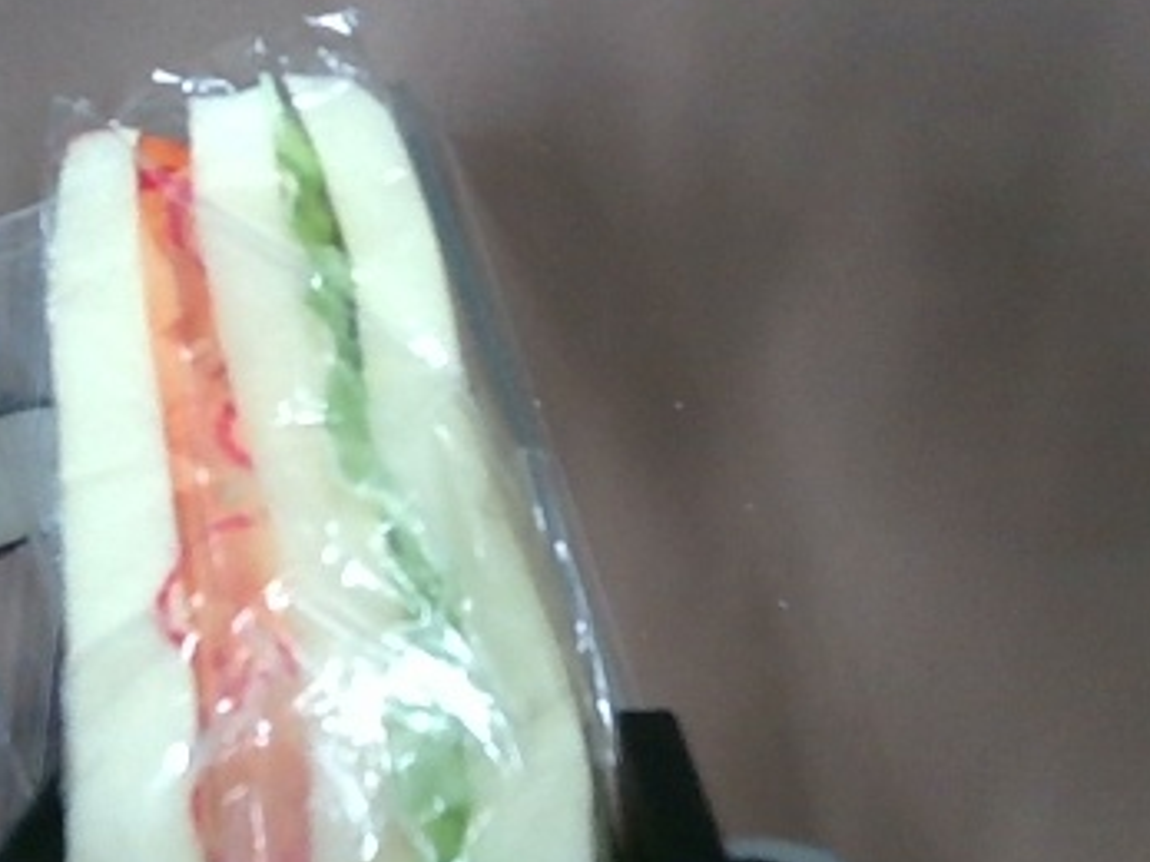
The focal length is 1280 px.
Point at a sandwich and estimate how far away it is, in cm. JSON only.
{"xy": [333, 807], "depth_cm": 10.7}
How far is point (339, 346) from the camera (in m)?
0.130
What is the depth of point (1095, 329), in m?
0.335
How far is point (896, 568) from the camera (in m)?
0.344
